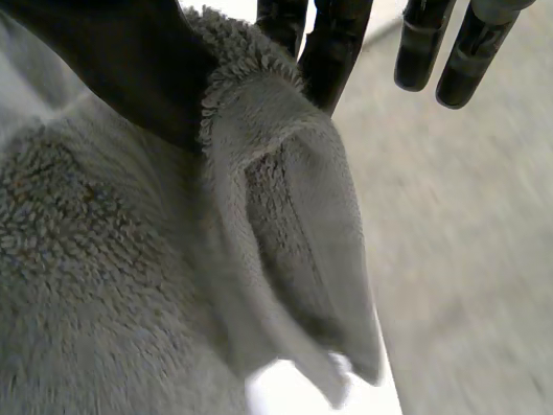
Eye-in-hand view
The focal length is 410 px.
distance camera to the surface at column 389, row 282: 62.7 cm
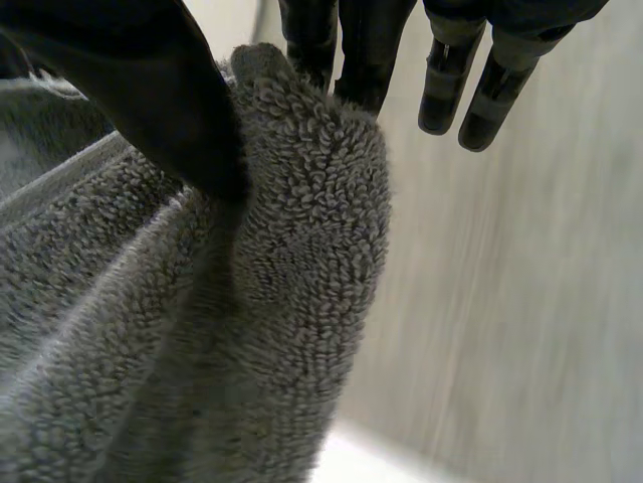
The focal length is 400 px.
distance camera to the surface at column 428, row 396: 57.3 cm
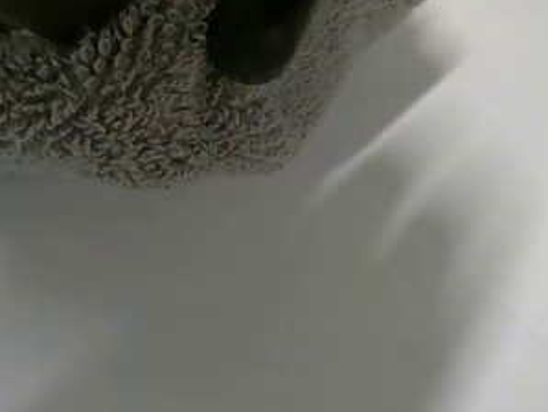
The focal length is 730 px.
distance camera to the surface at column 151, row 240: 24.7 cm
